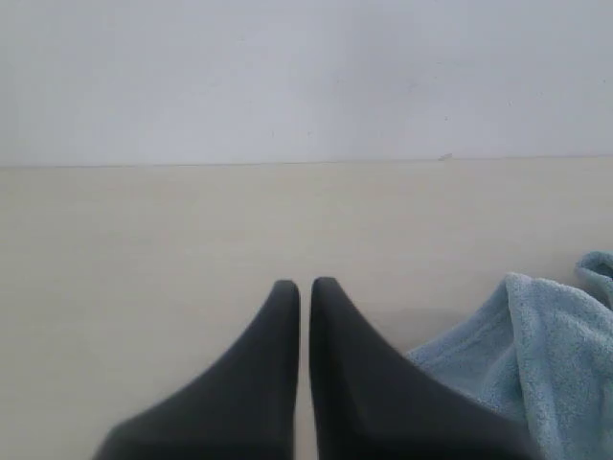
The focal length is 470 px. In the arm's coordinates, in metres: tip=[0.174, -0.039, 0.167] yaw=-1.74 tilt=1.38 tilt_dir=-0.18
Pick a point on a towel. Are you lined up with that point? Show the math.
Towel: pixel (531, 378)
Going straight down, the gripper lands: below the picture
Error right in the picture: about 0.173 m
Error up in the picture: about 0.143 m
Picture right, in the arm's axes = (cos(yaw), sin(yaw)) = (cos(-1.74), sin(-1.74)) = (-0.168, -0.986)
Picture up, in the arm's axes = (-sin(yaw), cos(yaw)) = (0.986, -0.168)
Move = error right * picture right + error up * picture up = 0.173 * (-0.168, -0.986) + 0.143 * (0.986, -0.168) = (0.112, -0.195) m
Target = tip + move = (0.174, -0.039) + (0.112, -0.195) = (0.286, -0.234) m
Length of the move = sqrt(0.112^2 + (-0.195)^2) = 0.225 m
Lined up (within 0.02 m)? 0.225 >= 0.02, so no
